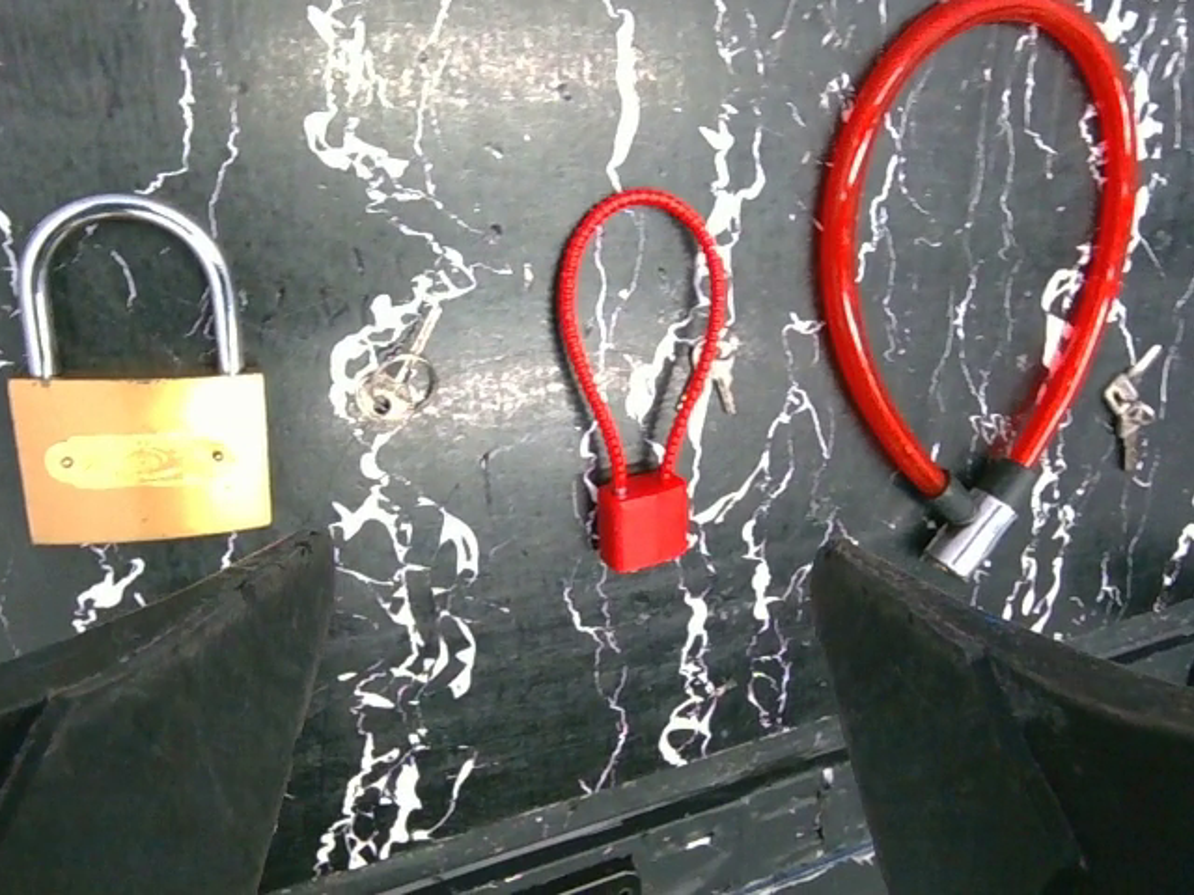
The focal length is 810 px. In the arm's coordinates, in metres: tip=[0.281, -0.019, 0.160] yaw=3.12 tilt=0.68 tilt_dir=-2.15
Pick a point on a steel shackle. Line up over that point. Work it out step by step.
Steel shackle: at (116, 206)
Spot straight below the gripper: (409, 388)
Offset right in the image ≈ -0.078 m
Offset up in the image ≈ 0.060 m
Image right, in the arm's axes = (cos(yaw), sin(yaw)) = (cos(3.12), sin(3.12)) = (-1.000, 0.022)
Image up, in the arm's axes = (-sin(yaw), cos(yaw)) = (-0.022, -1.000)
Move = offset right × image right + offset up × image up = -0.078 × (-1.000, 0.022) + 0.060 × (-0.022, -1.000) = (0.077, -0.062) m
New position = tip + move = (0.281, -0.019) + (0.077, -0.062) = (0.358, -0.081) m
Length of the move = √(0.077² + (-0.062)²) = 0.099 m
Lined up already (within 0.02 m)? 0.099 ≥ 0.02, so no
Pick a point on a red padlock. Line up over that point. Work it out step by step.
Red padlock: at (644, 502)
Spot straight below the gripper: (409, 388)
Offset right in the image ≈ 0.081 m
Offset up in the image ≈ -0.047 m
Image right, in the arm's axes = (cos(yaw), sin(yaw)) = (cos(3.12), sin(3.12)) = (-1.000, 0.022)
Image up, in the arm's axes = (-sin(yaw), cos(yaw)) = (-0.022, -1.000)
Move = offset right × image right + offset up × image up = 0.081 × (-1.000, 0.022) + (-0.047) × (-0.022, -1.000) = (-0.080, 0.049) m
New position = tip + move = (0.281, -0.019) + (-0.080, 0.049) = (0.201, 0.030) m
Length of the move = √((-0.080)² + 0.049²) = 0.094 m
Lined up already (within 0.02 m)? 0.094 ≥ 0.02, so no
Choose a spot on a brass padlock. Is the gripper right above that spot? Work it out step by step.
Brass padlock: at (144, 448)
Spot straight below the gripper: (409, 388)
Offset right in the image ≈ -0.081 m
Offset up in the image ≈ -0.008 m
Image right, in the arm's axes = (cos(yaw), sin(yaw)) = (cos(3.12), sin(3.12)) = (-1.000, 0.022)
Image up, in the arm's axes = (-sin(yaw), cos(yaw)) = (-0.022, -1.000)
Move = offset right × image right + offset up × image up = -0.081 × (-1.000, 0.022) + (-0.008) × (-0.022, -1.000) = (0.081, 0.006) m
New position = tip + move = (0.281, -0.019) + (0.081, 0.006) = (0.362, -0.013) m
Length of the move = √(0.081² + 0.006²) = 0.081 m
Lined up (within 0.02 m)? 0.081 ≥ 0.02, so no
